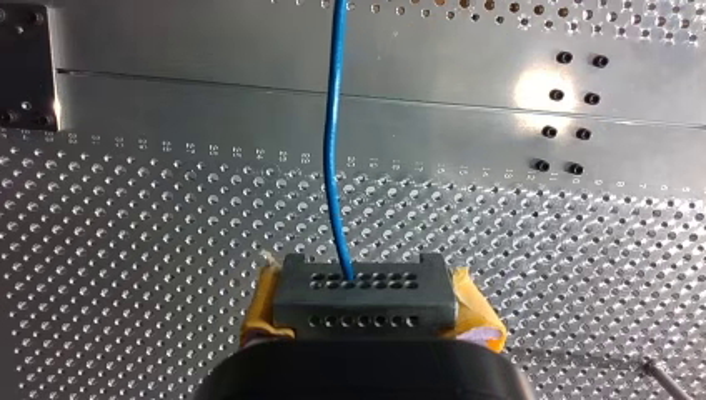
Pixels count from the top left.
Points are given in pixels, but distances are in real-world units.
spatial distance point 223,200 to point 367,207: 12.9 centimeters
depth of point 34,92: 41.6 centimeters
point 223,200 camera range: 45.0 centimeters
